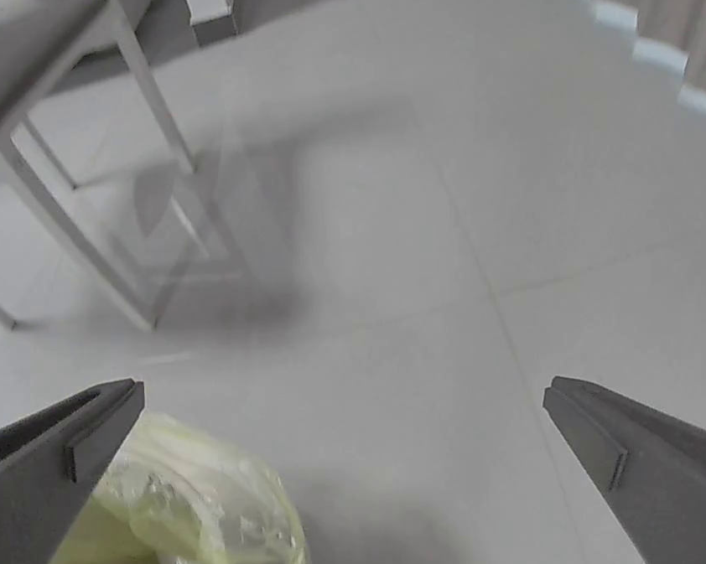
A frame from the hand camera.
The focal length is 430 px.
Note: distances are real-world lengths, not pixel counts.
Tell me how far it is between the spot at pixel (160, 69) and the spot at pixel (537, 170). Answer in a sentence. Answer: The segment joining the spot at pixel (160, 69) and the spot at pixel (537, 170) has a length of 1131 mm.
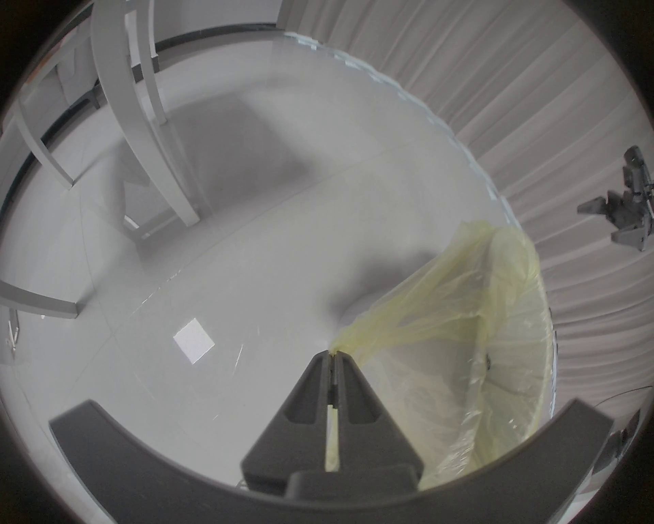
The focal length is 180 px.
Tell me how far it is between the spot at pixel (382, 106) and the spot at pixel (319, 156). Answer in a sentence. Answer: The segment joining the spot at pixel (382, 106) and the spot at pixel (319, 156) has a length of 545 mm.
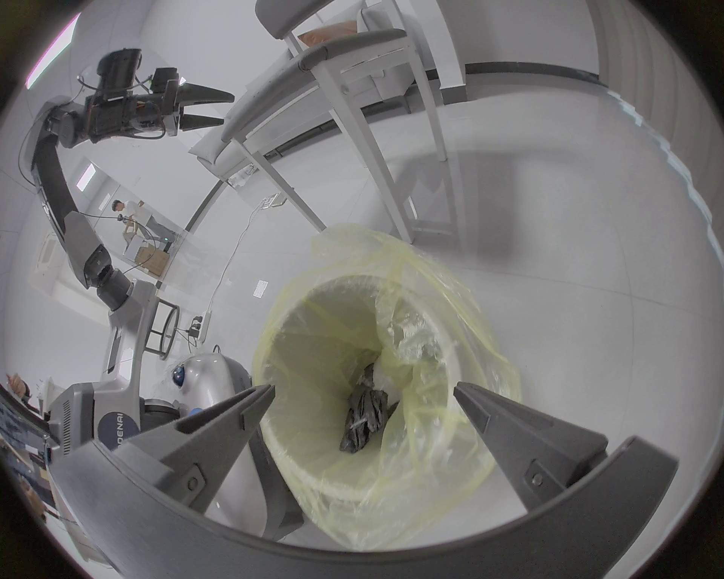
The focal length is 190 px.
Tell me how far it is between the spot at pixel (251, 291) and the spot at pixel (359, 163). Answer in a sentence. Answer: The segment joining the spot at pixel (251, 291) and the spot at pixel (359, 163) has a length of 743 mm.
